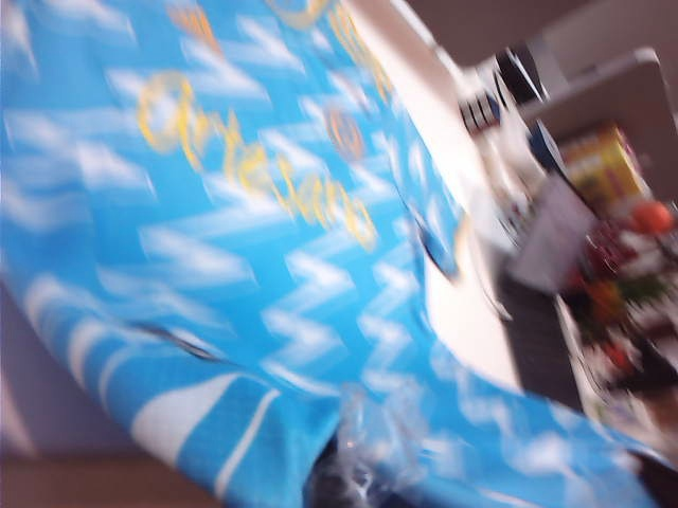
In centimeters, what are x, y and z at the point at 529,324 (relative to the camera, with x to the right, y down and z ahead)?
(32.4, 12.4, 86.2)

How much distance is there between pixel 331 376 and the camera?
13.38 inches

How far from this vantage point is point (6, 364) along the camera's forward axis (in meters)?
0.226

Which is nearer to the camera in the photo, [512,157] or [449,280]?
[449,280]

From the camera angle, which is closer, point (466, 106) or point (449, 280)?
point (449, 280)

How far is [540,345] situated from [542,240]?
0.618 feet

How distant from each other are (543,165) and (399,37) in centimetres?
40.3

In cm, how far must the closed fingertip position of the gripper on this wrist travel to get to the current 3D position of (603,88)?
118.7

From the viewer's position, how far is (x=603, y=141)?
1054 millimetres

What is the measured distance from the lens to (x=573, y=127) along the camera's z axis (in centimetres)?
112.8

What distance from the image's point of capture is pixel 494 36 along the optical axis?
2.973 ft

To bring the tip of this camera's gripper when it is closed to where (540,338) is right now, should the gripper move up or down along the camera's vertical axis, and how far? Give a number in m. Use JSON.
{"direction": "down", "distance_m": 0.113}

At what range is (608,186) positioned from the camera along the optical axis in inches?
40.88

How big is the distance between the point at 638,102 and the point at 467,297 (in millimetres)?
719

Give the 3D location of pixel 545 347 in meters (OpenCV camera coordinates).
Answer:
(0.356, 0.167, 0.873)

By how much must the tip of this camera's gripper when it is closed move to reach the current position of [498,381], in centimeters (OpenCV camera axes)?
(23.1, 14.9, 61.7)

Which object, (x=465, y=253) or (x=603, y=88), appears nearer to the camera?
(x=465, y=253)

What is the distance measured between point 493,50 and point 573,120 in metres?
0.311

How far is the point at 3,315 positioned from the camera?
22.8 cm

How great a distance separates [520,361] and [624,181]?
506 millimetres

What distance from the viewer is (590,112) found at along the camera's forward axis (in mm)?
1099

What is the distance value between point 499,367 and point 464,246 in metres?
0.194

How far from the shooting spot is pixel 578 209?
0.879 metres

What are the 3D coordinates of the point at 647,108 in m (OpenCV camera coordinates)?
(0.675, -0.331, 1.088)
